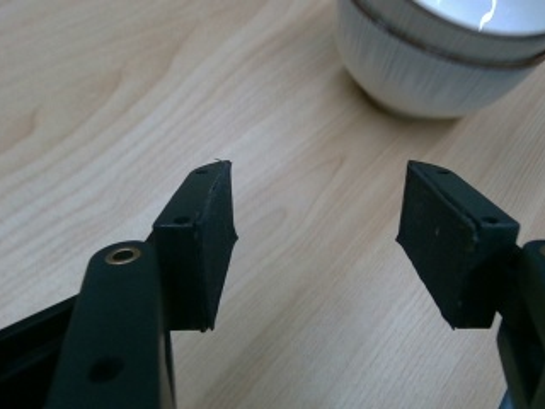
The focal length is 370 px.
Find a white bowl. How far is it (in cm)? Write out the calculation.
Location: (428, 84)
Opposite edges: (337, 46), (505, 92)
Size in the image = sqrt((505 - 337)^2 + (92 - 46)^2) = 174 px
Real size ≈ 9.1 cm
Distance = focal length * real size / size in the image = 370 * 9.1 / 174 = 19.4 cm
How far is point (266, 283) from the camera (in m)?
0.169
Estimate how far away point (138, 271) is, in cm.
7.0
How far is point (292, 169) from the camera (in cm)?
20.3
